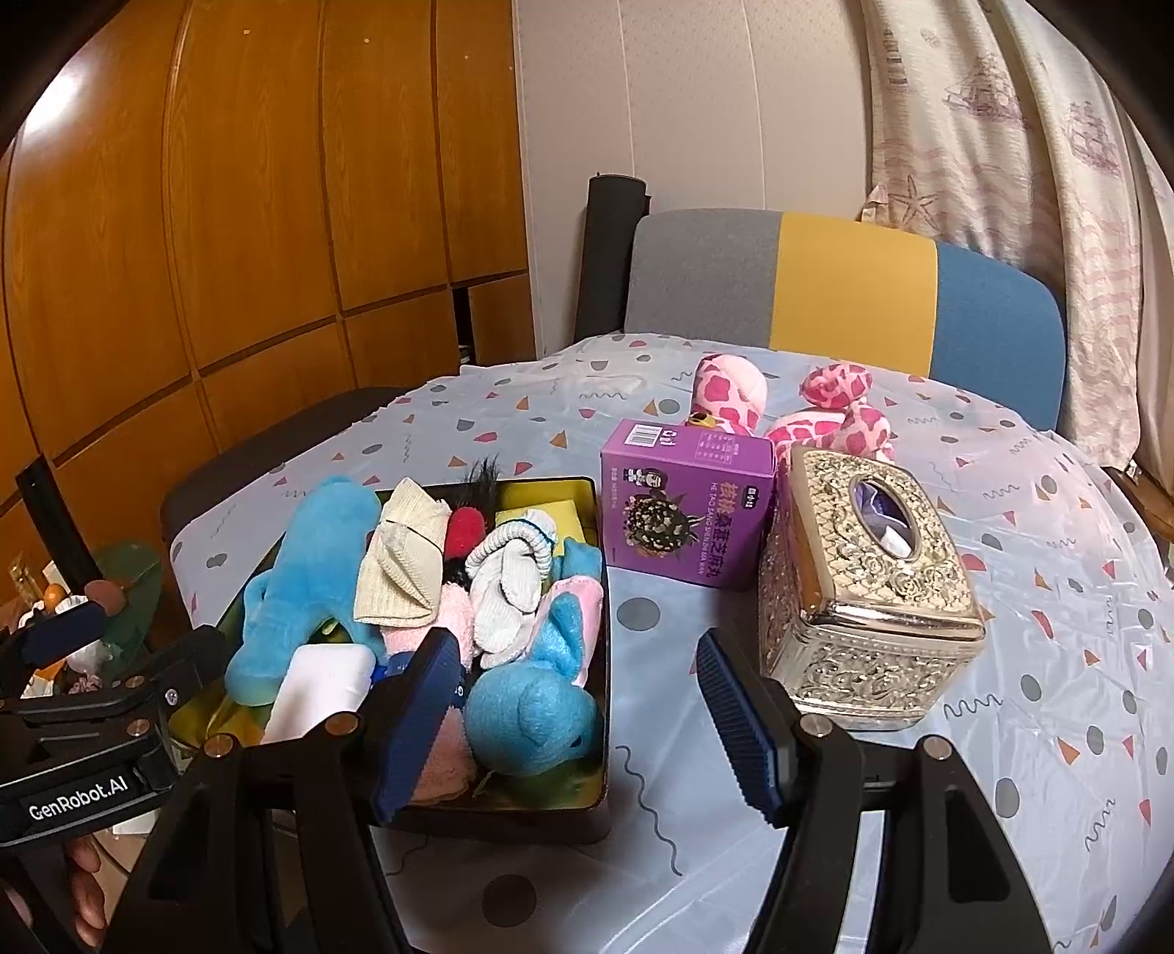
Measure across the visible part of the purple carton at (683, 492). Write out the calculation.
Physical size: about 11.6 cm
Opposite edges: (670, 579), (694, 425)
Apparent size = sqrt((694 - 670)^2 + (579 - 425)^2) = 156 px
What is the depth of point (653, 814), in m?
0.190
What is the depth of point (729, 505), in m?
0.286
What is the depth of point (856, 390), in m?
0.335
